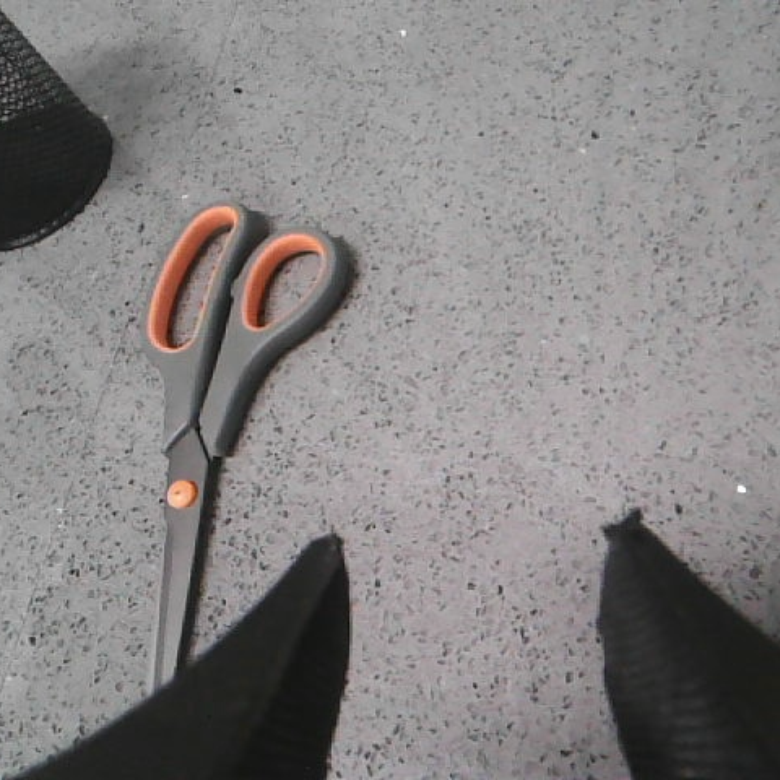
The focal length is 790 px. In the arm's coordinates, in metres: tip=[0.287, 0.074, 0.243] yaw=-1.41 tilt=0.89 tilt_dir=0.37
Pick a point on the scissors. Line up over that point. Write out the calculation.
Scissors: at (215, 372)
Spot straight below the gripper: (597, 695)
Error right in the picture ≈ -0.125 m
Error up in the picture ≈ 0.116 m
Picture right, in the arm's axes = (cos(yaw), sin(yaw)) = (cos(-1.41), sin(-1.41)) = (0.160, -0.987)
Picture up, in the arm's axes = (-sin(yaw), cos(yaw)) = (0.987, 0.160)
Move = error right × picture right + error up × picture up = -0.125 × (0.160, -0.987) + 0.116 × (0.987, 0.160) = (0.094, 0.142) m
Goal = tip + move = (0.287, 0.074) + (0.094, 0.142) = (0.381, 0.216) m
Distance to move = √(0.094² + 0.142²) = 0.170 m
Lined up already (within 0.02 m)? 0.170 ≥ 0.02, so no
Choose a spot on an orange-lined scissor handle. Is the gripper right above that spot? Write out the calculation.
Orange-lined scissor handle: at (215, 220)
Spot straight below the gripper: (597, 695)
Error right in the picture ≈ -0.133 m
Error up in the picture ≈ 0.186 m
Picture right, in the arm's axes = (cos(yaw), sin(yaw)) = (cos(-1.41), sin(-1.41)) = (0.160, -0.987)
Picture up, in the arm's axes = (-sin(yaw), cos(yaw)) = (0.987, 0.160)
Move = error right × picture right + error up × picture up = -0.133 × (0.160, -0.987) + 0.186 × (0.987, 0.160) = (0.162, 0.161) m
Goal = tip + move = (0.287, 0.074) + (0.162, 0.161) = (0.449, 0.235) m
Distance to move = √(0.162² + 0.161²) = 0.228 m
Lined up (within 0.02 m)? 0.228 ≥ 0.02, so no
